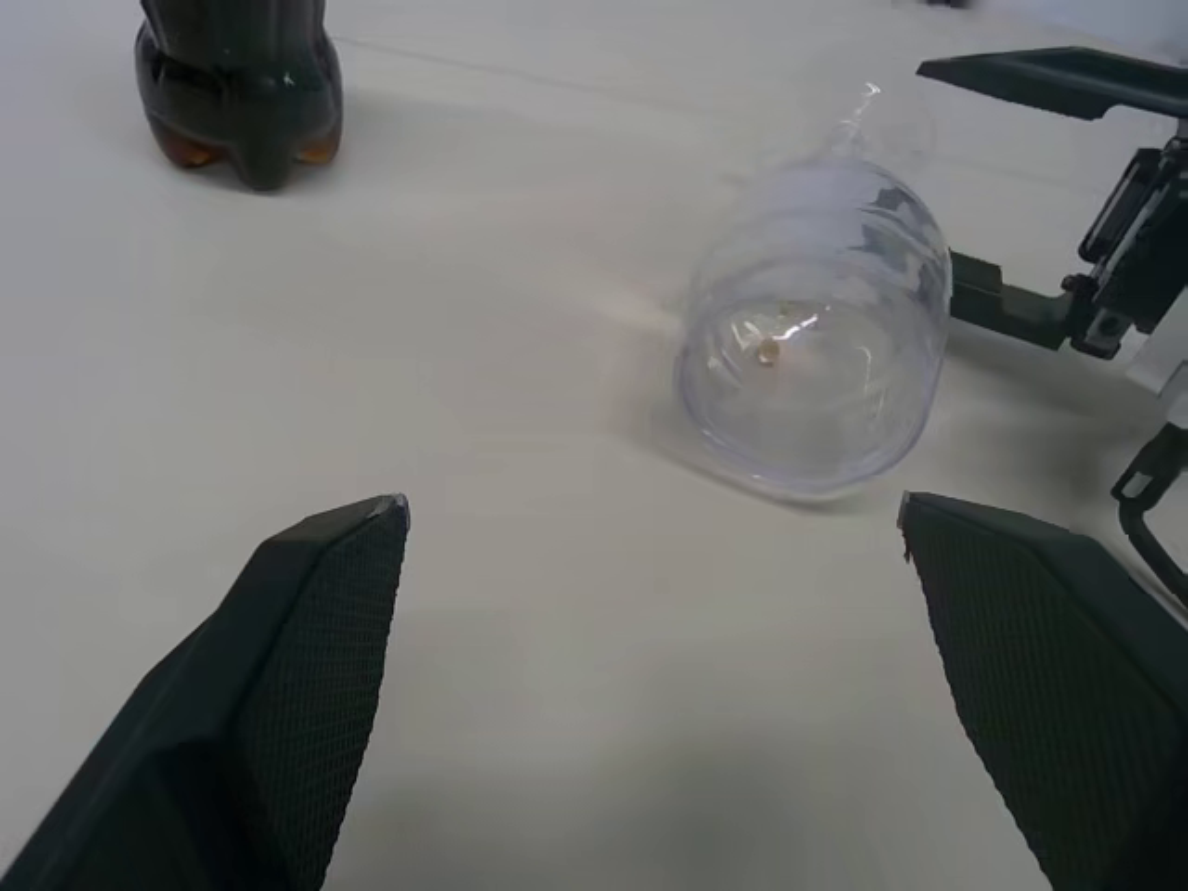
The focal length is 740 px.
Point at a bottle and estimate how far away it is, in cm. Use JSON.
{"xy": [236, 75], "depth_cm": 20.0}
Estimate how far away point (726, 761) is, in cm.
12.5
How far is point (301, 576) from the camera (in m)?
0.070
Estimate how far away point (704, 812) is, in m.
0.120
